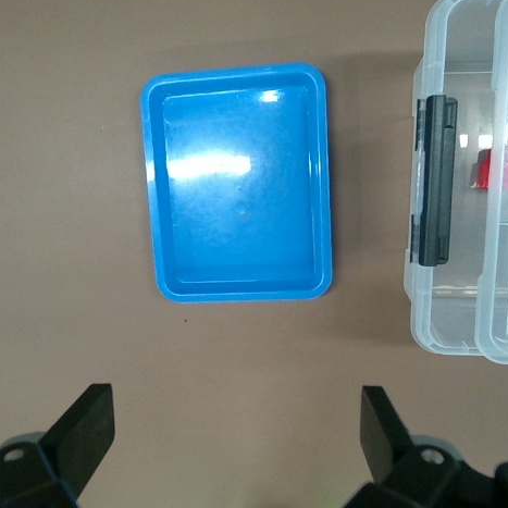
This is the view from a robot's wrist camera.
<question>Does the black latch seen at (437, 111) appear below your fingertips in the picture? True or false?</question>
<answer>false</answer>
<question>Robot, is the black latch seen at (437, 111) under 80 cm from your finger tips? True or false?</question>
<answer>true</answer>
